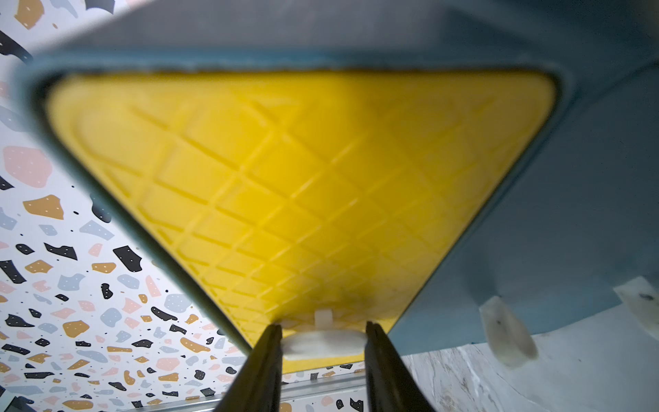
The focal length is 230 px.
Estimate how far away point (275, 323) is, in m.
0.094
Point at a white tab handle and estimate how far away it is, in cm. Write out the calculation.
Location: (324, 344)
Opposite edges: (288, 336), (360, 331)
Size in the image = √((360 - 288)² + (336 - 331)²) = 72 px
True size ≈ 2.8 cm
Distance from the camera = focal length × true size / size in the image = 230 × 2.8 / 72 = 8.9 cm
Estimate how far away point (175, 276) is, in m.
0.066
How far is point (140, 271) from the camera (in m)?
0.422
